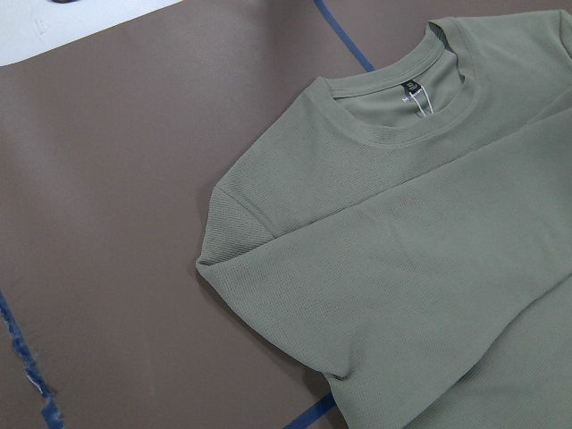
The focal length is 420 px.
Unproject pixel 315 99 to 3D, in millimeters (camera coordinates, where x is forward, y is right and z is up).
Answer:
(415, 29, 117)

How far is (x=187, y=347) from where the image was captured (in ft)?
1.055

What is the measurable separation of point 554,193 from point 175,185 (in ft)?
1.201

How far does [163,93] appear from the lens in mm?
395

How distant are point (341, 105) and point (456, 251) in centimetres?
17.8

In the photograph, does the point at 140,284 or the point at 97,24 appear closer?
the point at 140,284

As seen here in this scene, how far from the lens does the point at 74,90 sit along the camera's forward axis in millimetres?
383

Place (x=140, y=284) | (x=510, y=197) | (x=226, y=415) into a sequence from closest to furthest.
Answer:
(x=226, y=415)
(x=140, y=284)
(x=510, y=197)

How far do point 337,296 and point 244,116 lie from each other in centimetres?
19.0

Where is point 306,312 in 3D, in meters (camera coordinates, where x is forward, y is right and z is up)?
(0.343, 0.016, -0.079)

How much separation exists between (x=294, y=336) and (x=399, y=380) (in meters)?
0.090

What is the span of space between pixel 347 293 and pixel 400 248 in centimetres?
6.5

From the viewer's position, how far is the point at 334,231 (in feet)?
1.214

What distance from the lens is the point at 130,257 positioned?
1.112 ft

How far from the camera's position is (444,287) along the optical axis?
362mm

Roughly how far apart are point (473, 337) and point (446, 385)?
0.047 m

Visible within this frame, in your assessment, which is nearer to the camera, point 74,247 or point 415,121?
point 74,247

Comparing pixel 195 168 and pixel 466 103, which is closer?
pixel 195 168

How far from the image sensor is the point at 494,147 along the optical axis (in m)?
0.425

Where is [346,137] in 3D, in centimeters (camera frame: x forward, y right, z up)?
(40.6, 5.8, 7.8)

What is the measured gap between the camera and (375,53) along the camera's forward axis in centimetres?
44.9

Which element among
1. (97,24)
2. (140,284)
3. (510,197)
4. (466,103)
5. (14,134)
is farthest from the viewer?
(97,24)

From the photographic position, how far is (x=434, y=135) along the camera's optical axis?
42.1 centimetres
